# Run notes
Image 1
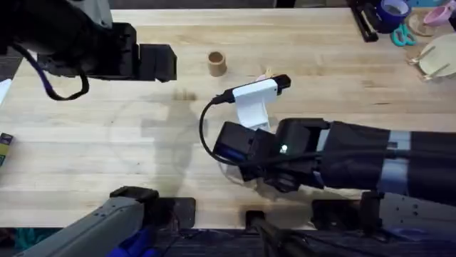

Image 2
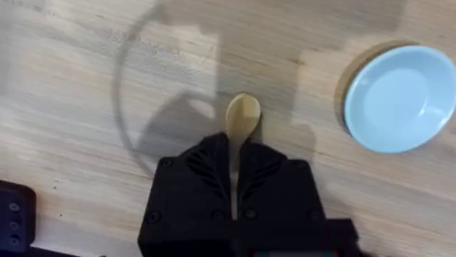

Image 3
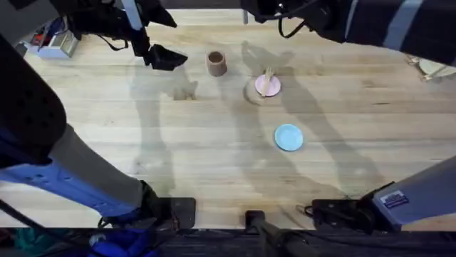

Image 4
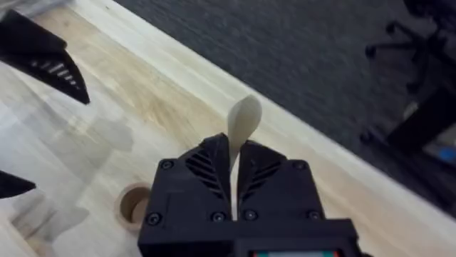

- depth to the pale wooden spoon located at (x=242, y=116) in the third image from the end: 19.8 cm
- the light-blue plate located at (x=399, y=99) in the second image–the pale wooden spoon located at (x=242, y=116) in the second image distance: 11.7 cm
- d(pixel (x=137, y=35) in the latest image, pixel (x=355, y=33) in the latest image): 198.9 cm
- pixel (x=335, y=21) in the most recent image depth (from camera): 214.5 cm
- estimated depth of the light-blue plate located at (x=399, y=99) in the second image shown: 19.3 cm
